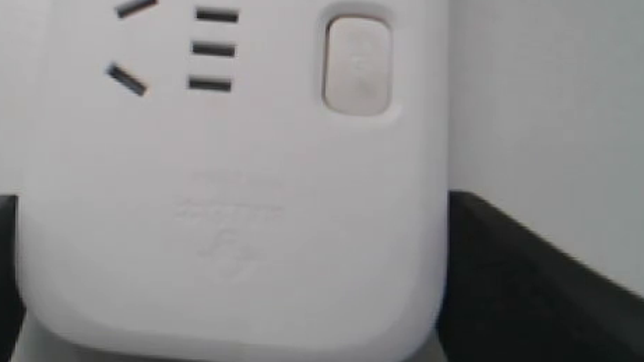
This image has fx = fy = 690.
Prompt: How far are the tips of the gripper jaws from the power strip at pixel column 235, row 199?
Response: roughly 0.018 metres

